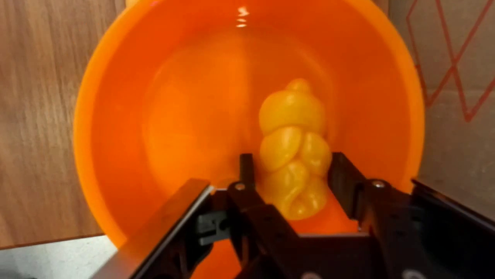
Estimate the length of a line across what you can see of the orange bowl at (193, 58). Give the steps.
Real size ≈ 16.9 cm
Edges: (74, 134), (415, 69)
Apparent size = √((415 - 74)² + (134 - 69)²) = 347 px
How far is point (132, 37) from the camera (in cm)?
13.2
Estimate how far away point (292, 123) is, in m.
0.152
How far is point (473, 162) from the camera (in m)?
0.145
